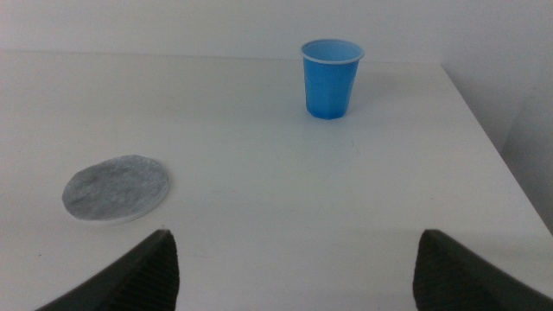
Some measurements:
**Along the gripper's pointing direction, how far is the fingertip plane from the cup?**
About 0.328m

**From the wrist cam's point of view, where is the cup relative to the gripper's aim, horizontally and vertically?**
Right by 0.051m, then up by 0.006m

